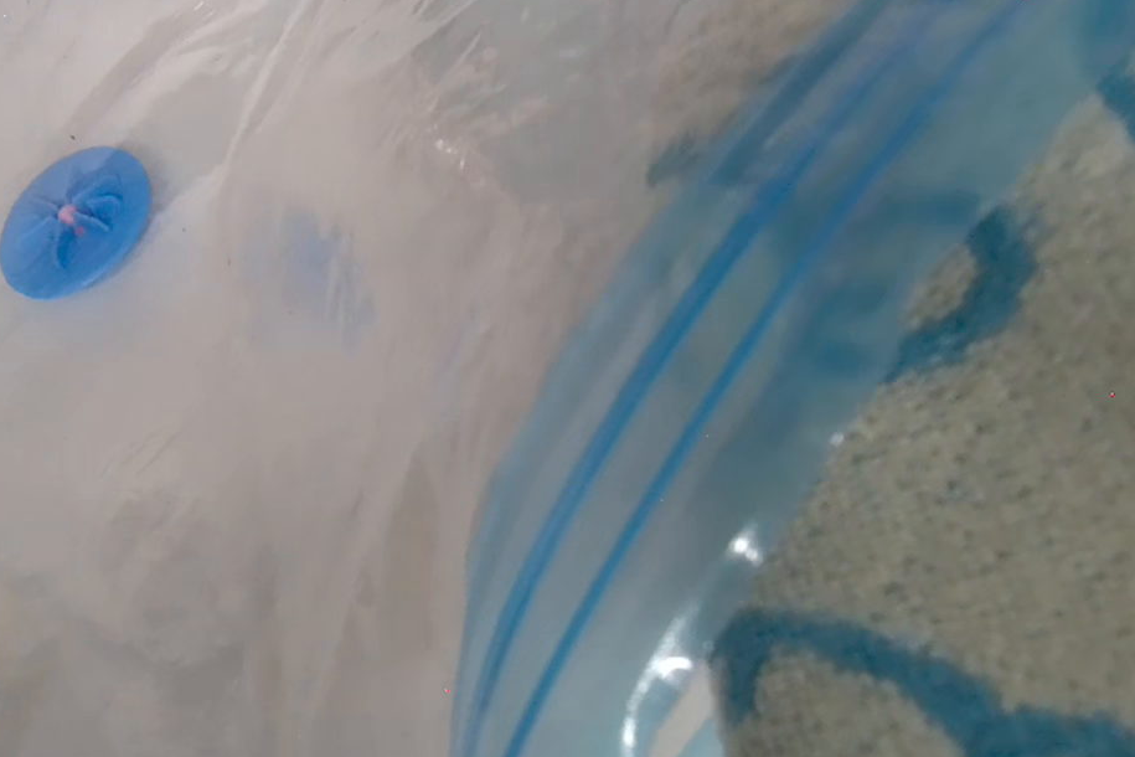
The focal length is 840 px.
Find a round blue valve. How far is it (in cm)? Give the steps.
Location: (76, 223)
Edges: (21, 293), (130, 154)
Size in the image = √((130 - 21)² + (293 - 154)²) = 177 px
True size ≈ 5.6 cm
Distance from the camera = focal length × true size / size in the image = 840 × 5.6 / 177 = 26.6 cm
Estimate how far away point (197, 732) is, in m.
0.225
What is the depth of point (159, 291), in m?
0.264
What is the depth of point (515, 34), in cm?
26.5
